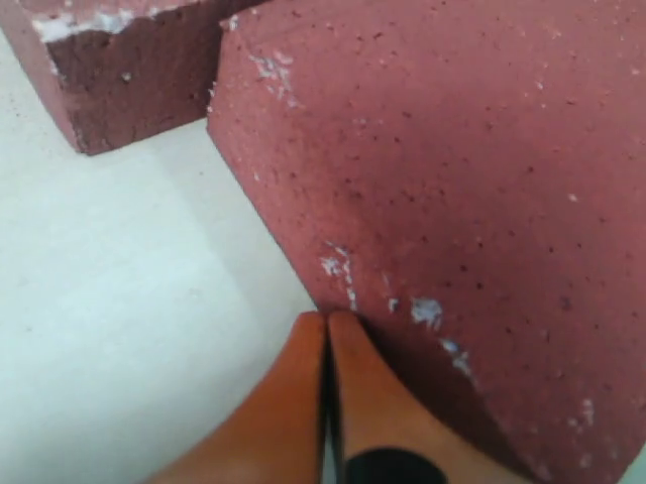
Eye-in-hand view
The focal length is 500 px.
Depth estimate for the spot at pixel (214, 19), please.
4.4 inches

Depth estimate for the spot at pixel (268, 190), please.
5.1 inches

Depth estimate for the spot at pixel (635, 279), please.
4.1 inches

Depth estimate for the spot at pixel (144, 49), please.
4.2 inches

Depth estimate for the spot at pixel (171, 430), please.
4.6 inches

